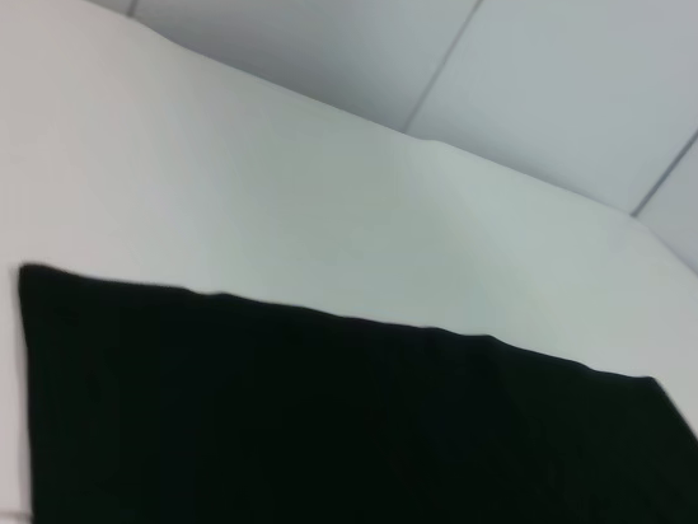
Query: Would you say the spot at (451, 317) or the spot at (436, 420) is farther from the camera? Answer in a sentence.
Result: Of the spot at (451, 317) and the spot at (436, 420), the one farther from the camera is the spot at (451, 317).
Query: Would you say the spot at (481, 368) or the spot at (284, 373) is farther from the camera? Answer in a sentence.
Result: Of the spot at (481, 368) and the spot at (284, 373), the one farther from the camera is the spot at (481, 368).
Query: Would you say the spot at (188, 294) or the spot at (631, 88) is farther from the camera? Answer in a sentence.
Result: Of the spot at (188, 294) and the spot at (631, 88), the one farther from the camera is the spot at (631, 88).
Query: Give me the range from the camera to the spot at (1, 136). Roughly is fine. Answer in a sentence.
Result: Along the camera's viewing axis, the spot at (1, 136) is 48cm out.
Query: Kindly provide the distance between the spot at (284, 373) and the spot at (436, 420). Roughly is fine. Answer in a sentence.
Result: The distance from the spot at (284, 373) to the spot at (436, 420) is 10cm.
